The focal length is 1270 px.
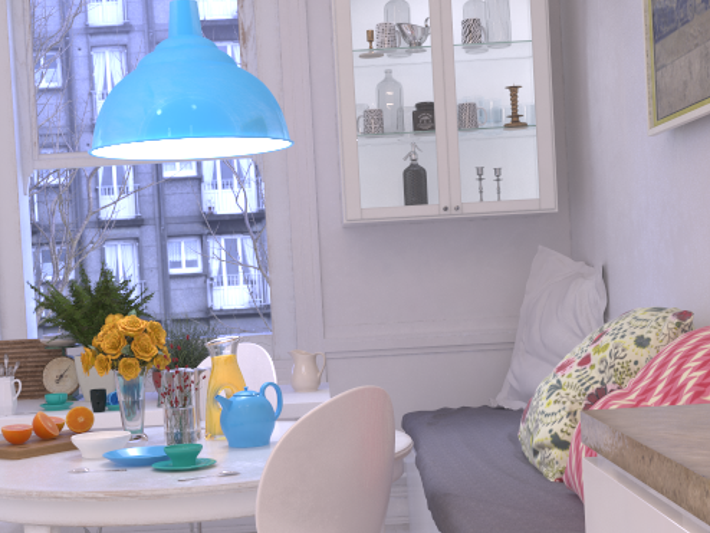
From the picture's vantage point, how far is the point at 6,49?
5.29m

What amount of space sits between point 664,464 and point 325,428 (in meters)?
0.96

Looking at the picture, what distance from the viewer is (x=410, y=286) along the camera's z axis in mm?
5291

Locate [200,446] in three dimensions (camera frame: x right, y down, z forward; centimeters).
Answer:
(-35, 40, 284)

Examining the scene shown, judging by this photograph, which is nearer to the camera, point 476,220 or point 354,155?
point 354,155

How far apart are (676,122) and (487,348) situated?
1985 mm

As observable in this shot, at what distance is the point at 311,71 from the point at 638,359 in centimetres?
247

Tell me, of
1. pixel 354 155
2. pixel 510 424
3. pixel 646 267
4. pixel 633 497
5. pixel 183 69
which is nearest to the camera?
pixel 633 497

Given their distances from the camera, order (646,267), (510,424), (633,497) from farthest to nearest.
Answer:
1. (510,424)
2. (646,267)
3. (633,497)

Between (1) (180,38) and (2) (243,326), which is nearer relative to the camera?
(1) (180,38)

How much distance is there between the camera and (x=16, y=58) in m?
5.38

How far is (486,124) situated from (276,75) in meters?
0.96

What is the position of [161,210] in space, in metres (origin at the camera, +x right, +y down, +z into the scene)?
(-1.31, -0.38, 8.60)

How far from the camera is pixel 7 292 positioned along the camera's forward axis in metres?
5.28

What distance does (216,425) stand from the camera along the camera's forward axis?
3311 millimetres

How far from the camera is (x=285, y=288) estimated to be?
5.31 meters

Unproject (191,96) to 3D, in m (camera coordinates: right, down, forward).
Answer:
(-0.42, -0.43, 3.28)

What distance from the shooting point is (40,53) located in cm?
540

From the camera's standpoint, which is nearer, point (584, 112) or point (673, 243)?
point (673, 243)

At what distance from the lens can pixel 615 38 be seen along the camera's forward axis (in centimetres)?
438

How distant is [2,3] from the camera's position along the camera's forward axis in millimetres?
5286

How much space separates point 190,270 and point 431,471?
525 cm

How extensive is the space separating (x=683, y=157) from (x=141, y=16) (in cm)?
265
